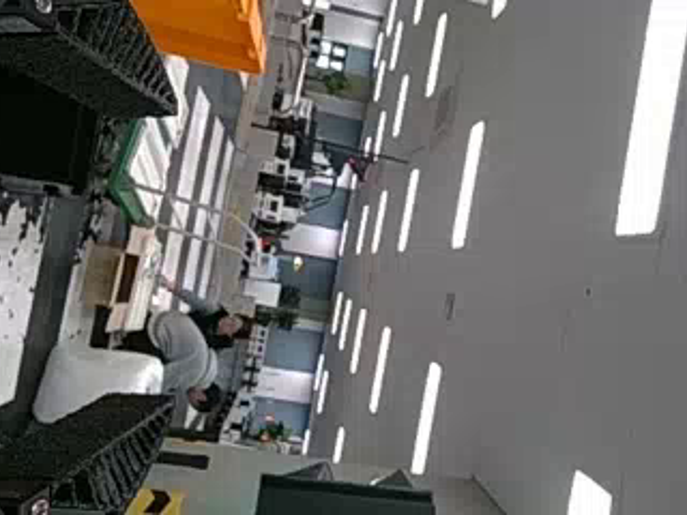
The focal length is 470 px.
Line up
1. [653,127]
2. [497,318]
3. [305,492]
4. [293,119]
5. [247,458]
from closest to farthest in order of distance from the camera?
[305,492]
[653,127]
[247,458]
[497,318]
[293,119]

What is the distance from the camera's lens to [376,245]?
9.138 m

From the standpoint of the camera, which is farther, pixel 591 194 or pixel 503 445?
pixel 503 445

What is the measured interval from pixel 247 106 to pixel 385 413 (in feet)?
15.291

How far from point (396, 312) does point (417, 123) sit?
315.8cm

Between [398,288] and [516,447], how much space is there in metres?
4.076

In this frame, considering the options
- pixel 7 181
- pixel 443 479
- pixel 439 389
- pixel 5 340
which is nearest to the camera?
pixel 7 181

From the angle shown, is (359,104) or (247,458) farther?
(359,104)

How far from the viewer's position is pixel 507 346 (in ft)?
10.687

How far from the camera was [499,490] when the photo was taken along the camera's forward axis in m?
2.985

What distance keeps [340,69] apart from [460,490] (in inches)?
469.85

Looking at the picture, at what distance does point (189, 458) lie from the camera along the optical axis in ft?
7.672

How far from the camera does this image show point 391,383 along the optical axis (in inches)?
242.47

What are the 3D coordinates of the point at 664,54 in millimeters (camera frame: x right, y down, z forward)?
(1539, -975, 2176)

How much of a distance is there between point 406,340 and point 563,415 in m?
3.423

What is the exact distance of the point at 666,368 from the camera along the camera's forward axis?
186.7 centimetres

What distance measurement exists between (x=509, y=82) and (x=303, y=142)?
22.036 feet

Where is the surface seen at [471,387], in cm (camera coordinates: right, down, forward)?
(103.2, 104.8, 373.4)

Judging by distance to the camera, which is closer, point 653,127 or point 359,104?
point 653,127

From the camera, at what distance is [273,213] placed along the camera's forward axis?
9.419 m

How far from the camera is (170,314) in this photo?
3.209m

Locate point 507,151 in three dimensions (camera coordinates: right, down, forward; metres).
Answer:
(1.404, -0.910, 3.938)

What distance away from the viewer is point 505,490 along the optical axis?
2.905m
